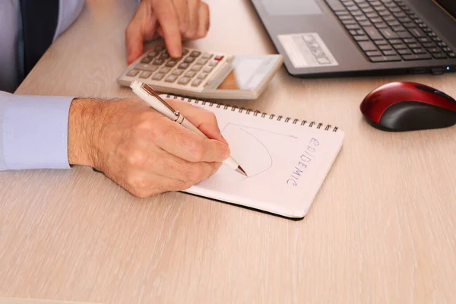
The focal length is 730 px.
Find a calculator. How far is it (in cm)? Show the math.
Location: (203, 73)
Edge pixels: (124, 71), (273, 74)
Size in pixels = √((273 − 124)² + (74 − 71)²) = 149 px
Actual size ≈ 17.1 cm
Distance = focal length × actual size ÷ size in pixels = 730 × 17.1 ÷ 149 = 83.8 cm
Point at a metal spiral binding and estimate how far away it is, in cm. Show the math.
Location: (256, 112)
Edge pixels: (166, 96), (337, 129)
Size in pixels = √((337 − 166)² + (129 − 96)²) = 174 px
Actual size ≈ 18.6 cm
Distance = focal length × actual size ÷ size in pixels = 730 × 18.6 ÷ 174 = 78.0 cm
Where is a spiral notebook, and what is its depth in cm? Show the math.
Location: (270, 160)
Edge pixels: (162, 96), (329, 169)
Size in pixels = √((329 − 162)² + (169 − 96)²) = 182 px
Actual size ≈ 17.9 cm
Distance = focal length × actual size ÷ size in pixels = 730 × 17.9 ÷ 182 = 71.8 cm
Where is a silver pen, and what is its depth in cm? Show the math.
Location: (172, 115)
Edge pixels: (131, 82), (245, 173)
Size in pixels = √((245 − 131)² + (173 − 82)²) = 146 px
Actual size ≈ 13.7 cm
Distance = focal length × actual size ÷ size in pixels = 730 × 13.7 ÷ 146 = 68.5 cm
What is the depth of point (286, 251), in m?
0.631
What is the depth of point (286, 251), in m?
0.632
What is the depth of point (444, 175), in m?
0.702
